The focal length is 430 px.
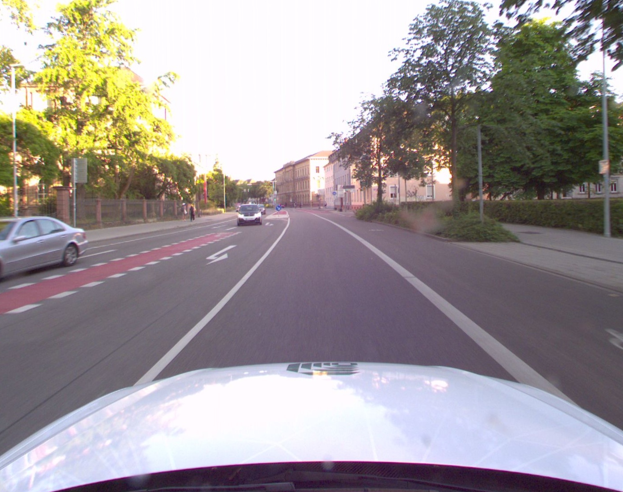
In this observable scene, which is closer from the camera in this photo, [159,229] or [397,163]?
[397,163]

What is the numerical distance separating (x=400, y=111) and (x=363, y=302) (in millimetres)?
13896

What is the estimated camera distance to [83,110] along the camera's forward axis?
2795 centimetres

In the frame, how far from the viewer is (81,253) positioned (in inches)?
485

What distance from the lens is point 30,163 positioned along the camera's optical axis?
25.3 meters

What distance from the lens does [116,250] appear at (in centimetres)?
1621

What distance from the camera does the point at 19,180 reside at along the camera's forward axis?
22724 millimetres

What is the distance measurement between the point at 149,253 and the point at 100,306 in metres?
7.82

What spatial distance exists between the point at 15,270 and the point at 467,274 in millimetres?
9757

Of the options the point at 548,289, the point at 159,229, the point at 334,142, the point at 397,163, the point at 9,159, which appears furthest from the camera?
the point at 334,142

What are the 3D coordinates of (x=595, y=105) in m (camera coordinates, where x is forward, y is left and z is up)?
(28.28, -19.28, 9.43)

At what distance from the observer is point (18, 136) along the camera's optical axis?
72.1ft

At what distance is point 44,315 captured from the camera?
21.2ft

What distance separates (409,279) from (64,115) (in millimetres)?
31858

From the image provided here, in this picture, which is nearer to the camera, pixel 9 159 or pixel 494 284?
pixel 494 284

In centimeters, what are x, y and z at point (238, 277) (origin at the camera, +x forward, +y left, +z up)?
(906, 150, -61)

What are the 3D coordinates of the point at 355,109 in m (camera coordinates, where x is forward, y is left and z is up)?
(34.68, -3.59, 11.13)

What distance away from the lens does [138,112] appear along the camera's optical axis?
3253cm

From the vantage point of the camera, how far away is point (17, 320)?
6283mm

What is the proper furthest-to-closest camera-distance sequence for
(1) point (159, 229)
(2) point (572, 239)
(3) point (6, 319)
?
(1) point (159, 229) > (2) point (572, 239) > (3) point (6, 319)

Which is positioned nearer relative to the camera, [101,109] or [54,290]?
[54,290]

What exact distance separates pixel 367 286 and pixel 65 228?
28.5ft

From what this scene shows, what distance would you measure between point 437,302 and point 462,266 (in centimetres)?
387
